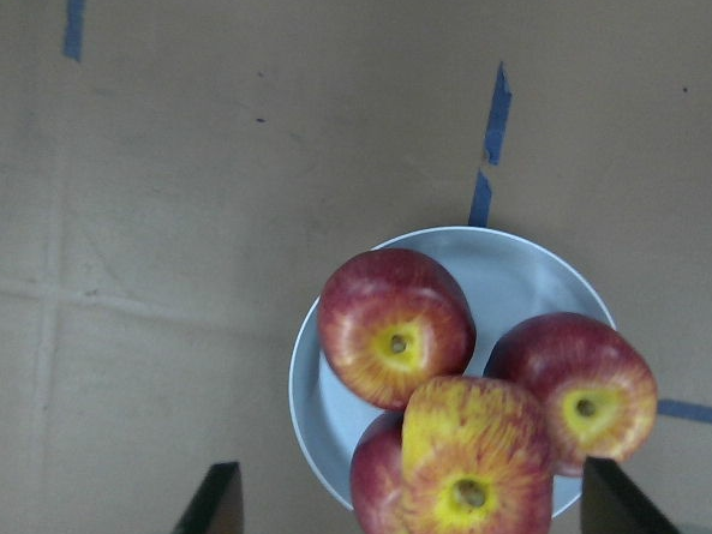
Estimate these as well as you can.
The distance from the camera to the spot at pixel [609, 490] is 126 mm.
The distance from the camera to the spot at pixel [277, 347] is 323 mm.
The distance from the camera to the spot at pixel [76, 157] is 315 mm.
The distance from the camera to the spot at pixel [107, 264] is 323 mm.
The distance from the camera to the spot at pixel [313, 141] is 305 mm.
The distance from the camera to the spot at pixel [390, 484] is 262 mm.
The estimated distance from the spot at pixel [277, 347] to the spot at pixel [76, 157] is 155 mm.
